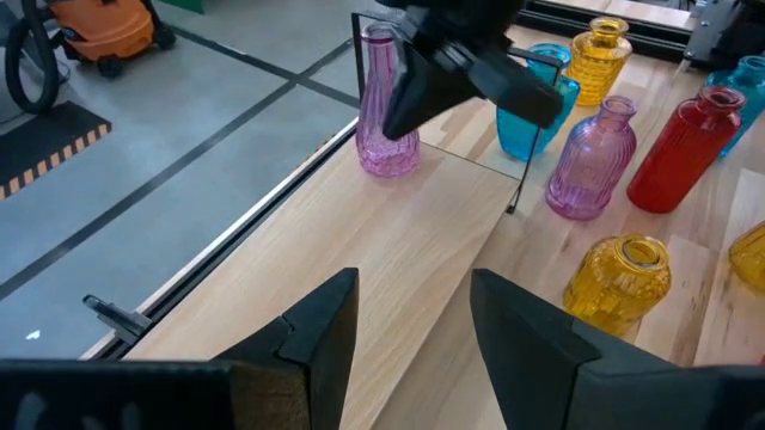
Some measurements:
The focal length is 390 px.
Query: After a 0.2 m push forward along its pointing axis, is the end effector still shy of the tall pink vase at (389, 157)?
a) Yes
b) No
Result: a
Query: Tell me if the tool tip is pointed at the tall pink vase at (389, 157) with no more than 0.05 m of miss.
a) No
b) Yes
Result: b
